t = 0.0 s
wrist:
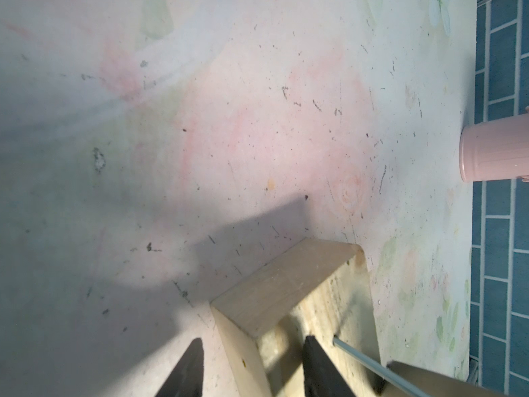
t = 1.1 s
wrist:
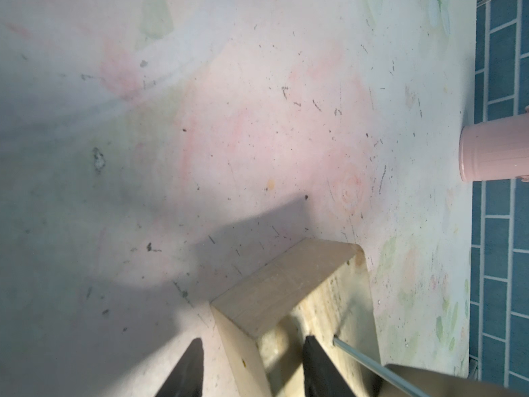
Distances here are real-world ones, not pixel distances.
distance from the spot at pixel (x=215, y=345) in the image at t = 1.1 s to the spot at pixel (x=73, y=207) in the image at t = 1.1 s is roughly 8.5 cm
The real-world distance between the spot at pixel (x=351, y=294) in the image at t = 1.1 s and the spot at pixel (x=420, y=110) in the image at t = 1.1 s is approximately 26.6 cm.
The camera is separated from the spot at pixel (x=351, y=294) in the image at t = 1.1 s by 11.3 cm.
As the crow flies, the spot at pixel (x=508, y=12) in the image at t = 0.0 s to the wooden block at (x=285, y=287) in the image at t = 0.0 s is 69.3 cm.
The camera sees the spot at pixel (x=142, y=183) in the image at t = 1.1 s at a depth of 9.0 cm.
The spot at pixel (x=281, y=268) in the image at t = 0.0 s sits 12.1 cm from the camera.
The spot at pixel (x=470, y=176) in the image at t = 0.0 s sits 41.2 cm from the camera.
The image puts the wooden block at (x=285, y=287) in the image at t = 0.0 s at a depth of 10.4 cm.
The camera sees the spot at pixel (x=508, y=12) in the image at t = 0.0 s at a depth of 48.2 cm.
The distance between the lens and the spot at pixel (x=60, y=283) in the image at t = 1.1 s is 7.2 cm.
